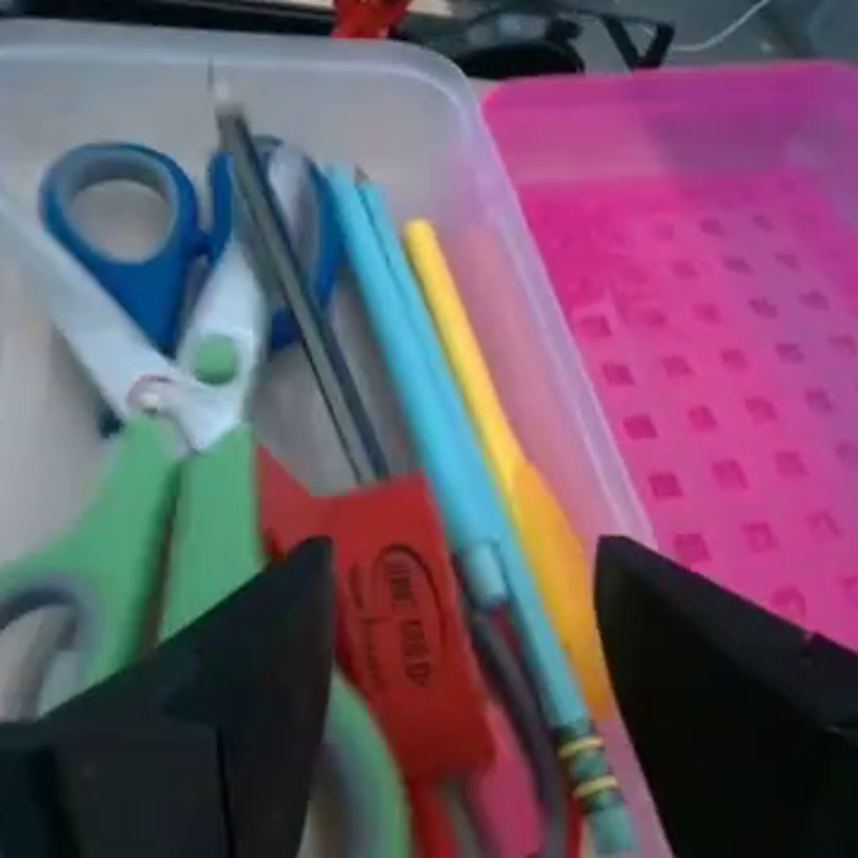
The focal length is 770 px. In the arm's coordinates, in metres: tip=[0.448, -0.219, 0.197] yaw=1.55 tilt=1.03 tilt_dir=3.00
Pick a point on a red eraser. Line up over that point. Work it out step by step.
Red eraser: pixel (406, 625)
Where the gripper would land: (422, 632)
Gap right in the picture: about -0.002 m
Gap up in the picture: about 0.002 m
Picture right, in the arm's axes = (cos(yaw), sin(yaw)) = (cos(1.55), sin(1.55)) = (0.021, 1.000)
Picture up, in the arm's axes = (-sin(yaw), cos(yaw)) = (-1.000, 0.021)
Move = gap right * picture right + gap up * picture up = -0.002 * (0.021, 1.000) + 0.002 * (-1.000, 0.021) = (-0.002, -0.002) m
New position = tip + move = (0.448, -0.219) + (-0.002, -0.002) = (0.446, -0.221) m
Distance to move = sqrt((-0.002)^2 + (-0.002)^2) = 0.003 m
Lined up before the move (within 0.02 m)? 0.003 < 0.02, so yes
